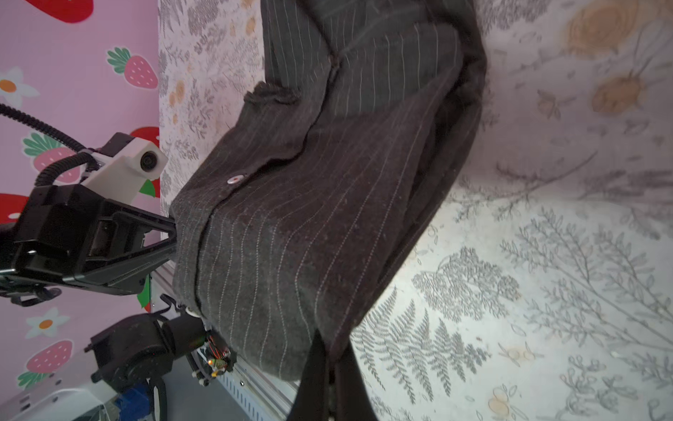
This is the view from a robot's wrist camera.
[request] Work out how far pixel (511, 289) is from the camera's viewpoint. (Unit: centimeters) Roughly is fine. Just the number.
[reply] 18
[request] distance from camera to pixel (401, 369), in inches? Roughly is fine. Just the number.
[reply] 9
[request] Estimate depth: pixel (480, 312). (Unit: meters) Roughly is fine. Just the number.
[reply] 0.19
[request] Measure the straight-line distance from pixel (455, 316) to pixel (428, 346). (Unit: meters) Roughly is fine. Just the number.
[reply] 0.04
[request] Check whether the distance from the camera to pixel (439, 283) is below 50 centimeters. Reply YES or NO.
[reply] YES.
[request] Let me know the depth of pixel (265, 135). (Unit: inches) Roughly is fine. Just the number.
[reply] 10
